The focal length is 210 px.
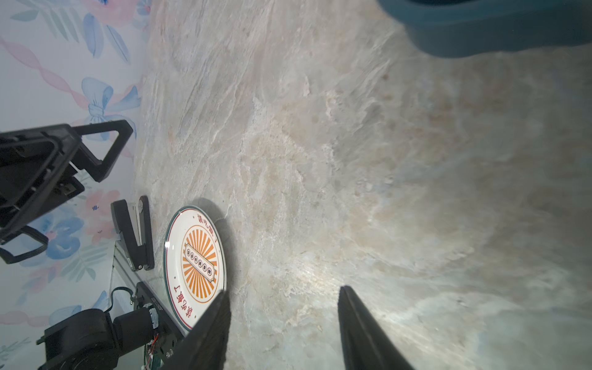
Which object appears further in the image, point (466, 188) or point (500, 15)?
point (466, 188)

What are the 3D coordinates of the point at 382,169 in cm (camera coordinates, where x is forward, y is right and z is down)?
(18.0, 8.7, -1.2)

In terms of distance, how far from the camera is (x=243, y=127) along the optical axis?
0.957 feet

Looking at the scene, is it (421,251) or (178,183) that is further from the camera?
(178,183)

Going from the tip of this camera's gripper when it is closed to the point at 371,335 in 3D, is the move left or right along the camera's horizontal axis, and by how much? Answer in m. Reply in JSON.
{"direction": "right", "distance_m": 0.028}

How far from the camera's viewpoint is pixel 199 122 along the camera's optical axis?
360 mm

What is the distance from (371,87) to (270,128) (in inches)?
4.80

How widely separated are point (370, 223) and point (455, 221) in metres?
0.059

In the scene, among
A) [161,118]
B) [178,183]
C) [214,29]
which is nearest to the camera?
[214,29]

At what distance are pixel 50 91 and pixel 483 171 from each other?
2.489 ft

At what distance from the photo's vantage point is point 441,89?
0.158 meters

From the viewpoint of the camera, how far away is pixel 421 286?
0.521ft

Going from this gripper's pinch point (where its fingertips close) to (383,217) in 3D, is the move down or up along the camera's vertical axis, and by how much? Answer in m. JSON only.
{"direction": "up", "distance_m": 0.025}

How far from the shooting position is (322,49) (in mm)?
221

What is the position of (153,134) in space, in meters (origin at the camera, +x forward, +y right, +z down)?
(0.478, -0.298, -0.108)

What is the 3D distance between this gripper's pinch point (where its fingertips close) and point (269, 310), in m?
0.177

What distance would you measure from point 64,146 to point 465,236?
29.8 centimetres

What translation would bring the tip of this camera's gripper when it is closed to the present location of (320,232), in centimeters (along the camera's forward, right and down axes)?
(11.8, 3.7, -0.5)

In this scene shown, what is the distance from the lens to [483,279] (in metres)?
0.138

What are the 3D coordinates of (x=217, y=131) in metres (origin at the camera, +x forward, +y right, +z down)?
(0.327, -0.104, -0.079)

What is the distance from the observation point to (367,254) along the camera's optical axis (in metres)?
0.184

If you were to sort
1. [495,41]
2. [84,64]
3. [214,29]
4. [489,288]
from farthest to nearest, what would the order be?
1. [84,64]
2. [214,29]
3. [489,288]
4. [495,41]

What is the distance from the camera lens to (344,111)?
8.01 inches

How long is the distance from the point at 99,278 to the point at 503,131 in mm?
861

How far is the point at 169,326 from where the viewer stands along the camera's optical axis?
0.372m

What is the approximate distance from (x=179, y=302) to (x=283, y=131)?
319 millimetres
